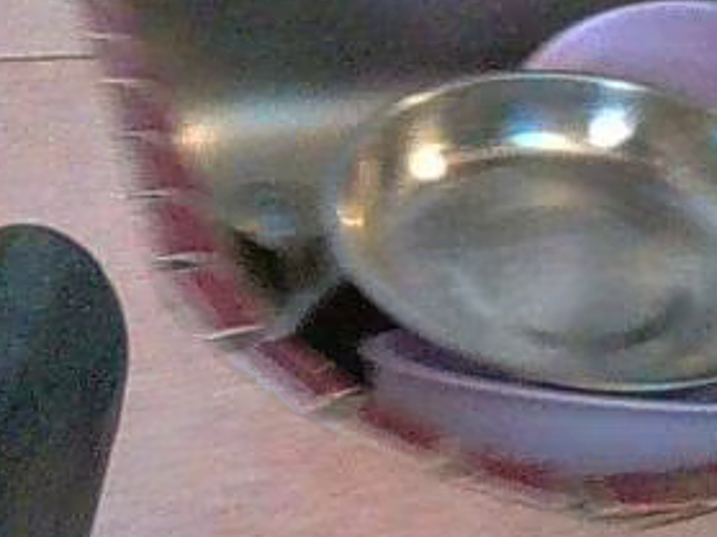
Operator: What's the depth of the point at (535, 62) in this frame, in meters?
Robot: 0.443m
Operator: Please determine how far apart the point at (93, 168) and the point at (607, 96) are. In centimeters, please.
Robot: 23.8cm
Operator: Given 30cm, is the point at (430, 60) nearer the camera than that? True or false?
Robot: false
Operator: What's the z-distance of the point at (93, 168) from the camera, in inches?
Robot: 8.2in
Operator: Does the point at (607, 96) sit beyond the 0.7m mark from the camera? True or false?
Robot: false
